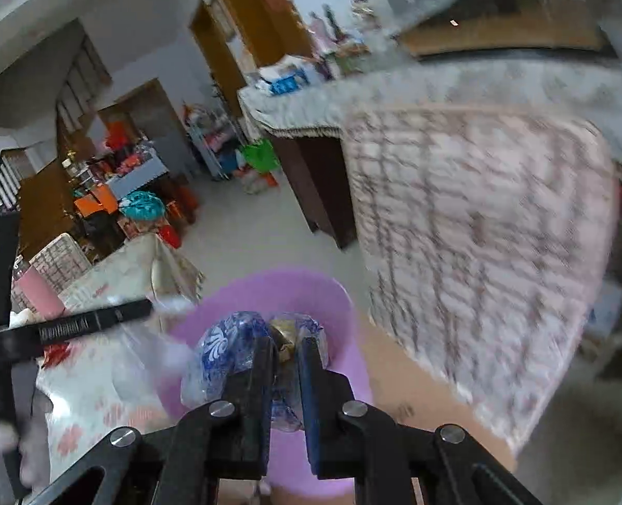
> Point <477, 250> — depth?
It's roughly 37 cm from the lens.
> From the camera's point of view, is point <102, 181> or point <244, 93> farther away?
It would be point <102, 181>.
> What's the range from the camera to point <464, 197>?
I'd estimate 35 cm.
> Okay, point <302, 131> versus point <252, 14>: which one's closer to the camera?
I'd say point <302, 131>.
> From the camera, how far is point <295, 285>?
About 38 cm.
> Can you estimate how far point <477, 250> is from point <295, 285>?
Straight line: 23 cm.
